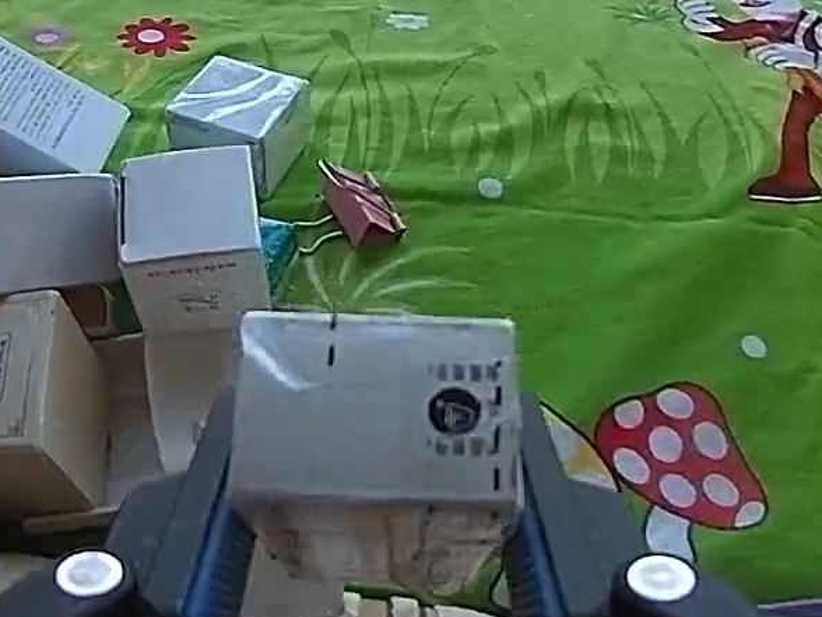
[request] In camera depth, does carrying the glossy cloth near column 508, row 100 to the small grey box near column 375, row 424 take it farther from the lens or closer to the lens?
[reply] Closer.
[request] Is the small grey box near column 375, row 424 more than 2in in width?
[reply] Nope.
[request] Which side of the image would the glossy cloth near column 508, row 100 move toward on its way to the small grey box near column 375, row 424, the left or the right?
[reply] Left.
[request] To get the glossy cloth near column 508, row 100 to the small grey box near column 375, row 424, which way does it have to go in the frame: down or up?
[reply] Down.
